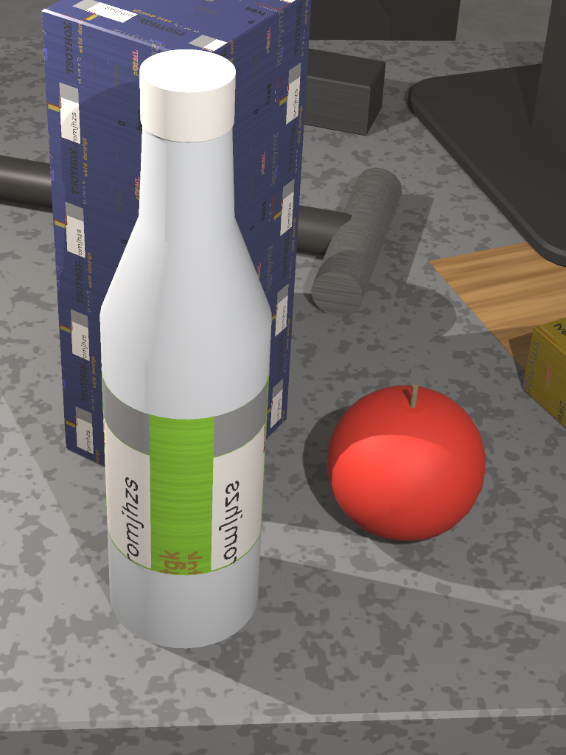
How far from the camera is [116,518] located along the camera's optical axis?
1.846 feet

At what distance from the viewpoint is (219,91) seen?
463 millimetres

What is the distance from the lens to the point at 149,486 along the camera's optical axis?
539 mm

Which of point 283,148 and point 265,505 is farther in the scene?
point 265,505

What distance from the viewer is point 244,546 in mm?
570

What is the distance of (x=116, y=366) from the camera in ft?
1.697

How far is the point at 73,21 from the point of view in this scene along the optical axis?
545 millimetres

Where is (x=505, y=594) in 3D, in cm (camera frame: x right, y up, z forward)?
(9.1, -8.9, 61.8)

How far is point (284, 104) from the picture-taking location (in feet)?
1.926

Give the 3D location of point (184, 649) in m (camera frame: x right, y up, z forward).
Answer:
(-0.038, -0.106, 0.587)

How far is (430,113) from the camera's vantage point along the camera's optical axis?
929mm

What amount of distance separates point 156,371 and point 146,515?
67 mm

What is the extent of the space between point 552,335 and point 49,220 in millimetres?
293

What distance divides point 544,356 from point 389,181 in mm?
174

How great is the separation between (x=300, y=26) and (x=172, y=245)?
13.1 centimetres

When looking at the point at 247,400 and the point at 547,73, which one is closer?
the point at 247,400

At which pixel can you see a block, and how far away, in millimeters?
(343, 91), 910 millimeters
